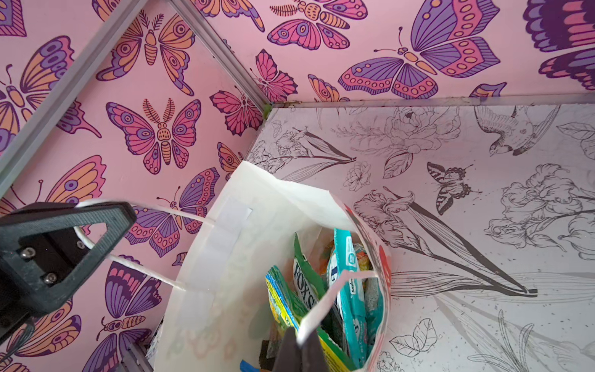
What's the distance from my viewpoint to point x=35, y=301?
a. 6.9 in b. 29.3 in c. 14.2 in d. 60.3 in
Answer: a
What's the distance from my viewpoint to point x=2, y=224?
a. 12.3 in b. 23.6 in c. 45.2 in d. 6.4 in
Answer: d
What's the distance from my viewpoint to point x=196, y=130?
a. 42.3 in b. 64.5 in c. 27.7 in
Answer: c
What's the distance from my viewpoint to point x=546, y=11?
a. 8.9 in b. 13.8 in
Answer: b
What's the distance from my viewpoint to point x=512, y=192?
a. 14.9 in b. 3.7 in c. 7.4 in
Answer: a
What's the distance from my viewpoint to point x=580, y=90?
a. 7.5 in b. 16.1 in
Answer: b
